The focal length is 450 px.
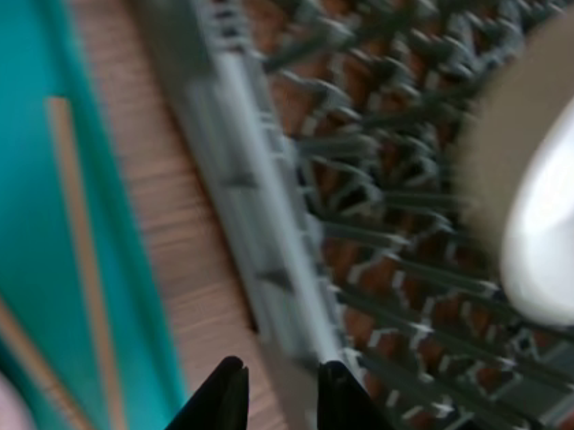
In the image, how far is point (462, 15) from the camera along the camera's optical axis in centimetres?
32.1

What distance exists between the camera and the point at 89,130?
0.24 metres

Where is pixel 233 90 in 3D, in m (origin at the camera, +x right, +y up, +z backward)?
(-0.021, 0.049, -0.174)

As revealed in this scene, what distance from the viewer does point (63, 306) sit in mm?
245

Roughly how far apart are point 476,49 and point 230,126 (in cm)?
22.1

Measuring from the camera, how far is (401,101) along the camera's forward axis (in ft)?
1.02

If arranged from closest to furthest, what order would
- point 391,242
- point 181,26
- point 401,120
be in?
point 181,26 → point 391,242 → point 401,120

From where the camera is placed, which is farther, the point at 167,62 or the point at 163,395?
the point at 163,395

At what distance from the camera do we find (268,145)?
0.18m

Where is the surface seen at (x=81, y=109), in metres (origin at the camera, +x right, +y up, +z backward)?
(-0.109, 0.056, -0.234)

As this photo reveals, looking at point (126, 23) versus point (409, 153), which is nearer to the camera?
point (126, 23)

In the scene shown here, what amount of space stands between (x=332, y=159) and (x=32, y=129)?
17.4cm

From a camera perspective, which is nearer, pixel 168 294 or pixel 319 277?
pixel 319 277

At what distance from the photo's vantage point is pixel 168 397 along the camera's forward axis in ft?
0.89

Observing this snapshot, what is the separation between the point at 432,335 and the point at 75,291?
0.24m

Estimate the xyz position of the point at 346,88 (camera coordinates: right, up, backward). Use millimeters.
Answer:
(40, 85, -298)

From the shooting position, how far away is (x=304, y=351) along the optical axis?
9.52 inches

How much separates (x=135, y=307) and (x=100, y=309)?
20mm

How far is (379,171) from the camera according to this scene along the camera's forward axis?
307 mm

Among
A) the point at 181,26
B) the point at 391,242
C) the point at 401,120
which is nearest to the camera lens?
the point at 181,26

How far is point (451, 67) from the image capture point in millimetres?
318

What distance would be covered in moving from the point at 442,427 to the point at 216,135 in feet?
0.95

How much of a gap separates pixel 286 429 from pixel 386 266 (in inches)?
5.41
